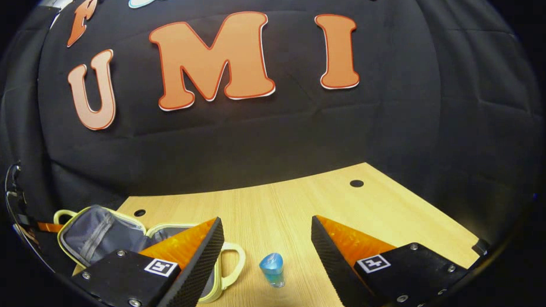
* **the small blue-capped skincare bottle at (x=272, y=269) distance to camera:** 25.0 cm.
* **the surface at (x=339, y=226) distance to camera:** 12.8 cm.
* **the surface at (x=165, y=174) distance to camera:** 63.3 cm.
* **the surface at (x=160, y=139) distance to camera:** 56.2 cm.
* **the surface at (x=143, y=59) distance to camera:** 41.4 cm.
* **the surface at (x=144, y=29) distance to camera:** 36.1 cm.
